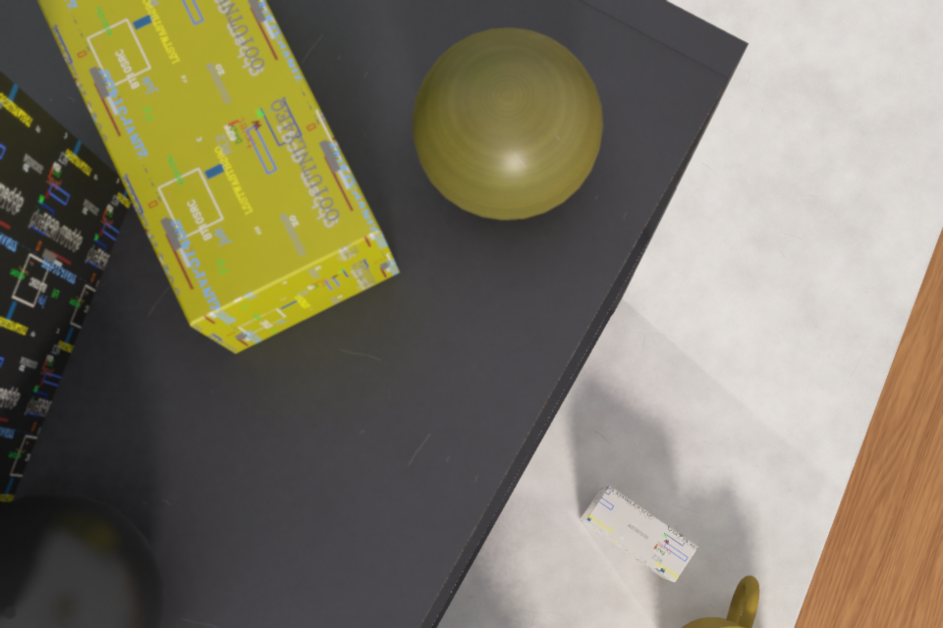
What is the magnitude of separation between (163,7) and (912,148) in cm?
80.4

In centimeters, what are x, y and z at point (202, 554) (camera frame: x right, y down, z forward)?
(-9.6, 8.6, 48.6)

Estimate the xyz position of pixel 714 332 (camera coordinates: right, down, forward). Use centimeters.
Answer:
(19.4, 1.5, 108.3)

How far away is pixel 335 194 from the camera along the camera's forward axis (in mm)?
430

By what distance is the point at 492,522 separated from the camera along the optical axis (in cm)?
104.9

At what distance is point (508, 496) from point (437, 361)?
57.3 cm

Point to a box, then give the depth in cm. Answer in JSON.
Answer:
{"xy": [638, 533], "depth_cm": 97.7}

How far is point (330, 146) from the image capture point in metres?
0.433

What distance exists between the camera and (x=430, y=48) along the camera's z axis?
51.2cm

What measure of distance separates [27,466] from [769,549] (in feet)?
2.293

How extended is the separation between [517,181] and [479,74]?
37 mm

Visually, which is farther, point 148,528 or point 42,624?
point 148,528

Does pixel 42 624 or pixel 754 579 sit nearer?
pixel 42 624

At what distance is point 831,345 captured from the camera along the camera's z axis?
3.538 feet

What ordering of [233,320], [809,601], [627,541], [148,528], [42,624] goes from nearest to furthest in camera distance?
[42,624] < [233,320] < [148,528] < [627,541] < [809,601]

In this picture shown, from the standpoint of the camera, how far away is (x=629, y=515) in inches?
38.54

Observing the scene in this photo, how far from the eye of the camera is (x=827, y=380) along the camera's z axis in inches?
42.30

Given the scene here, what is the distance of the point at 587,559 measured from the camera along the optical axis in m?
1.059
